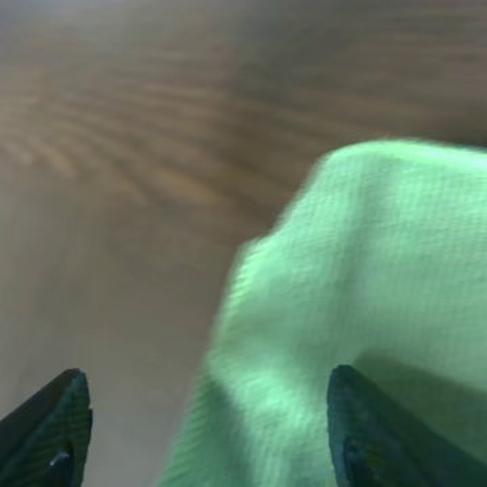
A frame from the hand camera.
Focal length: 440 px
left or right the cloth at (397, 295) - right
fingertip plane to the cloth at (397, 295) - 4 centimeters
